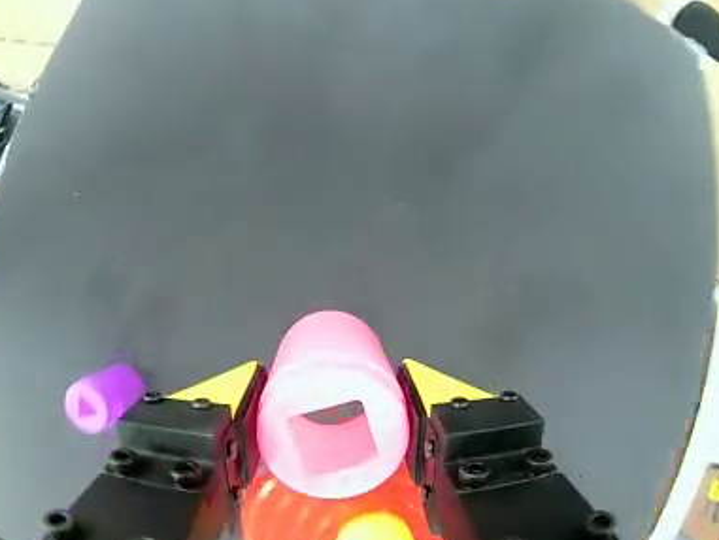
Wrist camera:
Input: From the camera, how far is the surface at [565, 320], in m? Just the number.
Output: 0.264
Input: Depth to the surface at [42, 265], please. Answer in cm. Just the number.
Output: 22.1
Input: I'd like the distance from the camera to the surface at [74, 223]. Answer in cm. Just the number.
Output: 22.6
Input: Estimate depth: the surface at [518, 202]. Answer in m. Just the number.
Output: 0.263
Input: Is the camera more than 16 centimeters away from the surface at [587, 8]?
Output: Yes
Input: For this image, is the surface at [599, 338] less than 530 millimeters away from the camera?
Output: Yes
